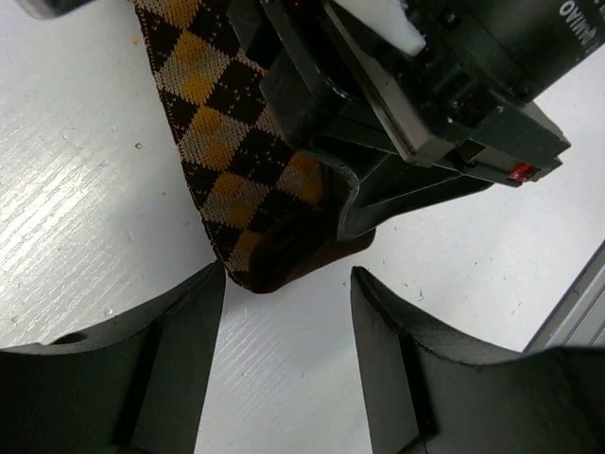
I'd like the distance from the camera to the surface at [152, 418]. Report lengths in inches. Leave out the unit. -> 3.2
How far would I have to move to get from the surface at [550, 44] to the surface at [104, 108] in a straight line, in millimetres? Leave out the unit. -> 155
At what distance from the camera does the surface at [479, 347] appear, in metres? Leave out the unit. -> 0.071
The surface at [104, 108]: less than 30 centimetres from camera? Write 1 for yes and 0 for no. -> 1
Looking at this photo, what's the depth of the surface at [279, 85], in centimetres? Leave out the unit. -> 8.1
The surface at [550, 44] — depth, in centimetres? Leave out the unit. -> 7.8
